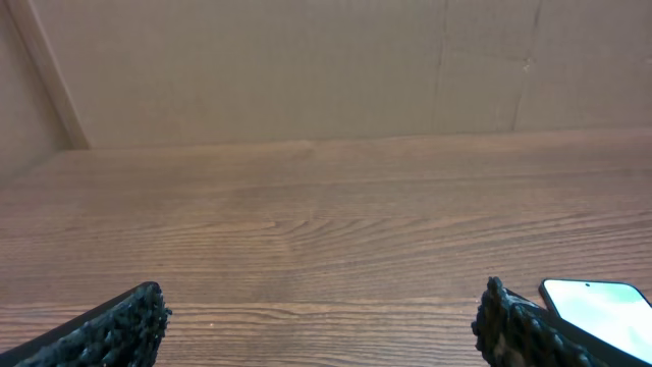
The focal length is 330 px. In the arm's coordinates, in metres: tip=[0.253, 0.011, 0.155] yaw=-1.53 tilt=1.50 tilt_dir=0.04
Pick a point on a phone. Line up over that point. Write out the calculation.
Phone: pixel (605, 307)
Going straight down, the gripper lands: below the image
Gap right in the image ≈ 0.220 m
Gap up in the image ≈ 0.115 m
Image right, in the arm's axes = (cos(yaw), sin(yaw)) = (cos(-1.53), sin(-1.53)) = (0.041, -0.999)
Image up, in the arm's axes = (-sin(yaw), cos(yaw)) = (0.999, 0.041)
Move = gap right · image right + gap up · image up = 0.220 · (0.041, -0.999) + 0.115 · (0.999, 0.041) = (0.124, -0.215) m
Goal = tip + move = (0.253, 0.011) + (0.124, -0.215) = (0.377, -0.204) m
Distance to move = √(0.124² + (-0.215)²) = 0.248 m
Lined up before moving (within 0.02 m)? 0.248 ≥ 0.02, so no
